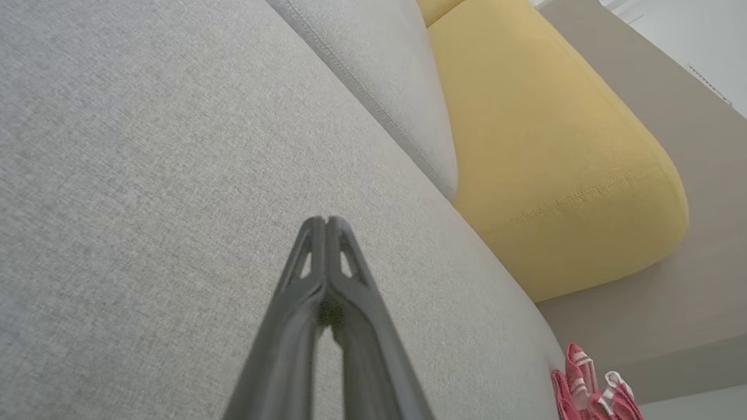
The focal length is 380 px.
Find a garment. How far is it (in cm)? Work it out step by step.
Position in the image: (591, 407)
Edges: (560, 412), (632, 396)
Size in pixels = √((632 − 560)² + (412 − 396)²) = 74 px
Actual size ≈ 8.4 cm
Depth = focal length × actual size ÷ size in pixels = 380 × 8.4 ÷ 74 = 43.1 cm
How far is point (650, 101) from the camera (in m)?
1.019
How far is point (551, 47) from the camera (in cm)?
98.1
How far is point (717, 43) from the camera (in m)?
1.289
